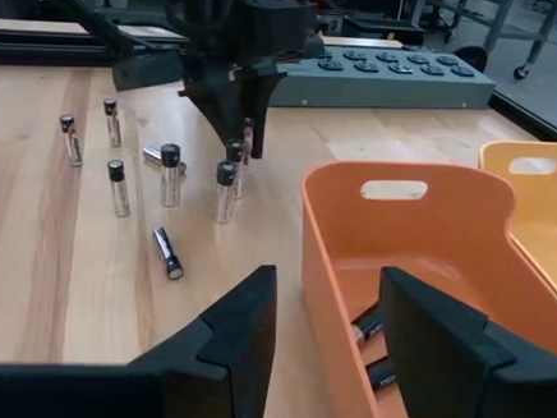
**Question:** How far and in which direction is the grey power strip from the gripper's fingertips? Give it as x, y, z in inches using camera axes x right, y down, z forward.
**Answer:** 2.9, -6.9, 15.6

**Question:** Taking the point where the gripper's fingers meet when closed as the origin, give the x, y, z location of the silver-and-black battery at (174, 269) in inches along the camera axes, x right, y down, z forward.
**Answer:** -3.3, 0.8, 6.1

